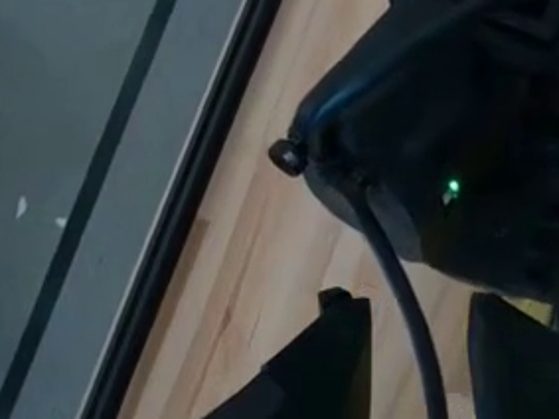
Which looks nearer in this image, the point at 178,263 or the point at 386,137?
the point at 386,137

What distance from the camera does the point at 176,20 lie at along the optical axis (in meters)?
1.779

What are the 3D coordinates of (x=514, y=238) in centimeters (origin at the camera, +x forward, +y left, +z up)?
(24.1, -9.2, -1.1)

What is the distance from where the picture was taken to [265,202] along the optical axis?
52.0 centimetres

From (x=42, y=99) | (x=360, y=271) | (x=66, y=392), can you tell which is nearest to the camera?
(x=360, y=271)

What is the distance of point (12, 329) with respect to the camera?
1841 mm

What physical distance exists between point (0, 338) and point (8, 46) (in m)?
0.899

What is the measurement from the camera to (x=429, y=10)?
0.624 feet

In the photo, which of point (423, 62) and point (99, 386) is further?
point (99, 386)

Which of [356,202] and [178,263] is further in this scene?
[178,263]

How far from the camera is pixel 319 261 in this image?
0.486m

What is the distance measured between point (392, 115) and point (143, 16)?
1.783m

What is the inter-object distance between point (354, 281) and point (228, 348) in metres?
0.117

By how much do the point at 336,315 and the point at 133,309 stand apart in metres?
0.481

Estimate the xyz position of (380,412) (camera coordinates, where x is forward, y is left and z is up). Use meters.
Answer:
(0.437, -0.071, -0.141)

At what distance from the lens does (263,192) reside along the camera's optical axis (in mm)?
523

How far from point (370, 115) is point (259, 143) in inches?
14.02

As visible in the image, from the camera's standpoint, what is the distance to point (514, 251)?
0.790ft

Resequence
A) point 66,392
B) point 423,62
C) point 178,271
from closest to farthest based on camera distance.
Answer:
1. point 423,62
2. point 178,271
3. point 66,392

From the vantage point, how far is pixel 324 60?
521mm

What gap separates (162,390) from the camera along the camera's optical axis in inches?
20.94

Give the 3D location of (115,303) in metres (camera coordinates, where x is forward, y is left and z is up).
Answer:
(1.680, 0.405, -0.237)

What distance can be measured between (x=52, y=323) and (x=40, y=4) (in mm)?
985
